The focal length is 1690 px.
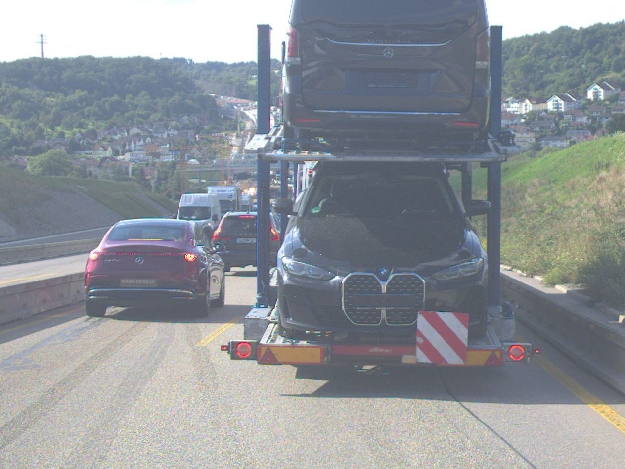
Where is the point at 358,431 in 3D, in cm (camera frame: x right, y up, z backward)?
(33, -139, -1205)

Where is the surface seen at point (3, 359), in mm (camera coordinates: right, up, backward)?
(-3183, -1283, -17565)

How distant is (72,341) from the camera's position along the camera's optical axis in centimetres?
2006

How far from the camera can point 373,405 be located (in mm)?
13666

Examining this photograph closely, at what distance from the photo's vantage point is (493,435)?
11819mm

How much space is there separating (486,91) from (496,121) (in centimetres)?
28

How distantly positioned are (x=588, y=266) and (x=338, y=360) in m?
22.6

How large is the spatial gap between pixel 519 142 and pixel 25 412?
4.91 m

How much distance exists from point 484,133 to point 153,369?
4399 millimetres

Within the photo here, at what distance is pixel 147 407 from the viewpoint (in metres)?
13.5

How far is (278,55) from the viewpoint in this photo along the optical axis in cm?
1741

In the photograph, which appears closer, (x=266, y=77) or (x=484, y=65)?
(x=484, y=65)

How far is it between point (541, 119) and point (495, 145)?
57cm

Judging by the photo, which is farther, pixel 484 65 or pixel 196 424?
pixel 484 65

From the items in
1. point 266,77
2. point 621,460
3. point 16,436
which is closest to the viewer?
point 621,460

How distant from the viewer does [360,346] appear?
50.8ft

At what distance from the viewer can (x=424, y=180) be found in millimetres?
15773

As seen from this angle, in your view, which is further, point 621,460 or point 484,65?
point 484,65

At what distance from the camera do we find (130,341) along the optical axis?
66.2 ft

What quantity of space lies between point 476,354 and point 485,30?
2.77 metres

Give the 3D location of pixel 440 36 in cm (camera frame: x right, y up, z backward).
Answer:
(109, 168, -1441)

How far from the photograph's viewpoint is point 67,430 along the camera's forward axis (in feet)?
39.7

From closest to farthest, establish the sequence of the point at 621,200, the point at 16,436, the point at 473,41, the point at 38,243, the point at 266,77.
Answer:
the point at 16,436 < the point at 473,41 < the point at 266,77 < the point at 38,243 < the point at 621,200
